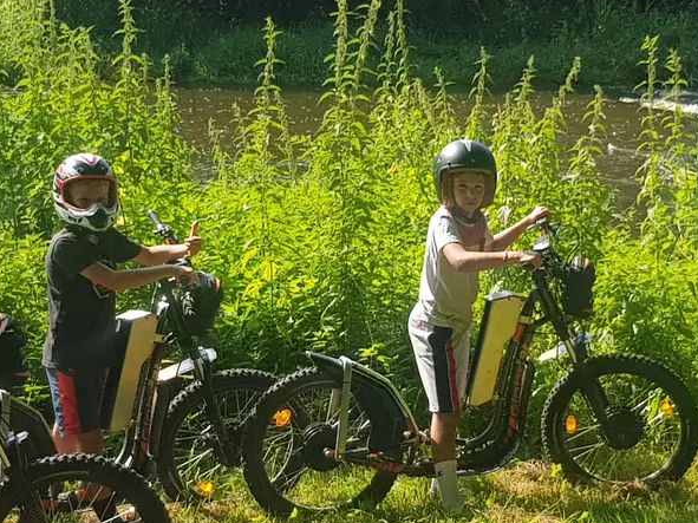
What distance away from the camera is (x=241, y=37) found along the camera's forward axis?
101ft

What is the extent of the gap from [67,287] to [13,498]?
0.97 meters

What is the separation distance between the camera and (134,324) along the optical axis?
5.82m

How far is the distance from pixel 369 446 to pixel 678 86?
3346 millimetres

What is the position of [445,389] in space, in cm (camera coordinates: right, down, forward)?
(38, 50, 624)

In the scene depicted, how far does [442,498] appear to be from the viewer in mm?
6330

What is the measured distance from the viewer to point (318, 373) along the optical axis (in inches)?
244

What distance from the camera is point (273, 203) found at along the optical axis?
7899 mm

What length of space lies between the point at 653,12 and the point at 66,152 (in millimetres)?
23542

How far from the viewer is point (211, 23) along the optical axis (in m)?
32.0

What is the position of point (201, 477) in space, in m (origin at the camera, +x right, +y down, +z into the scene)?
(-0.57, 0.85, 6.43)

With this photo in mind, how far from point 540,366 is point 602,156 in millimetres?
13043

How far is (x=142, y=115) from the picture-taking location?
28.2 feet

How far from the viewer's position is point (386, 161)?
324 inches

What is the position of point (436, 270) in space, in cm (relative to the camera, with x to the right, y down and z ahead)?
(34, 4, 623)

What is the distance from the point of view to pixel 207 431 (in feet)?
20.6

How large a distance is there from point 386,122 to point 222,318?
2.03 metres

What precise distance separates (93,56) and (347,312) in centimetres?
254
